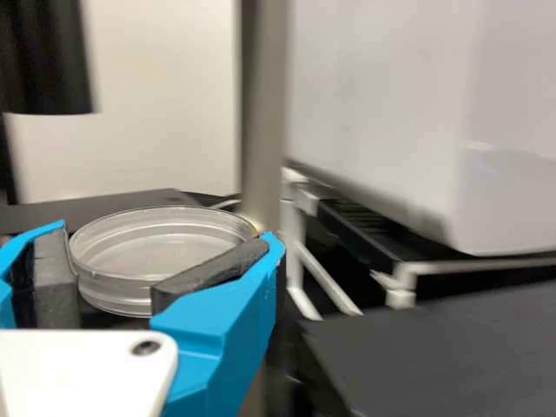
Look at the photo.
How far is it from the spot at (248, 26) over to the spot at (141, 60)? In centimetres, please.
Roughly 75.6 cm.
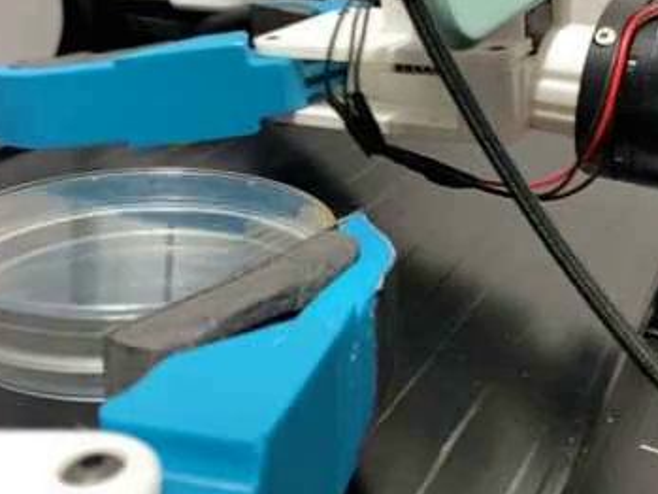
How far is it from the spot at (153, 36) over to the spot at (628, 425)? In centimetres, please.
Roughly 31.2 cm.
